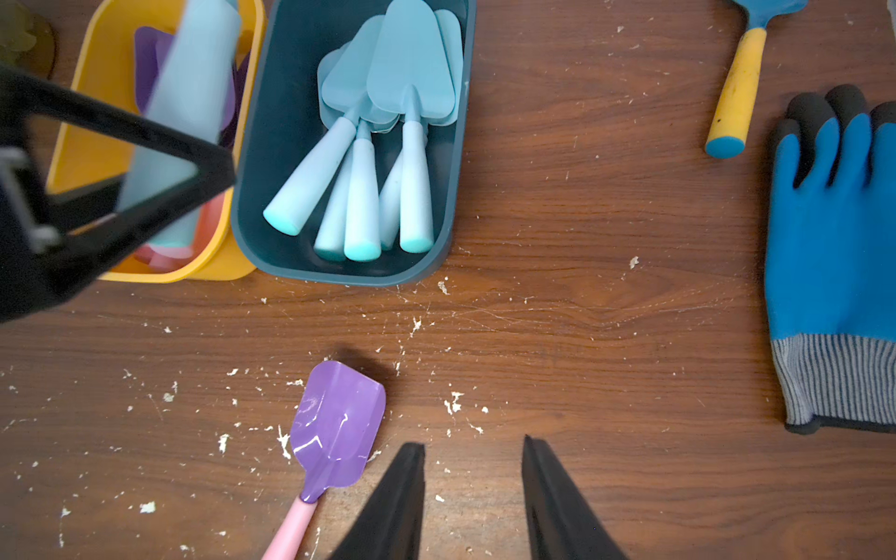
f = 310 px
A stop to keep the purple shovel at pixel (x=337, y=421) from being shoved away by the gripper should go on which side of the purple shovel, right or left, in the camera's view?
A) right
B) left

B) left

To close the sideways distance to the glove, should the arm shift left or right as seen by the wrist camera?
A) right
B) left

A) right

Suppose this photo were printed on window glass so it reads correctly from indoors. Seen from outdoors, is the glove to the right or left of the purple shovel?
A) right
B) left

B) left

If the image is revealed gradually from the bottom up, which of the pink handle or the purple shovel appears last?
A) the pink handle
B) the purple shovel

B) the purple shovel

